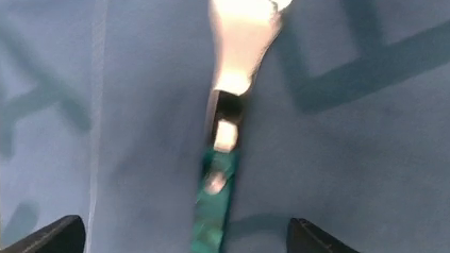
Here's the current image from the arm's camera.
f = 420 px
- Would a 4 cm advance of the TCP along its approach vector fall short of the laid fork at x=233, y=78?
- No.
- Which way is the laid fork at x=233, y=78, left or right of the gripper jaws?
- Right.
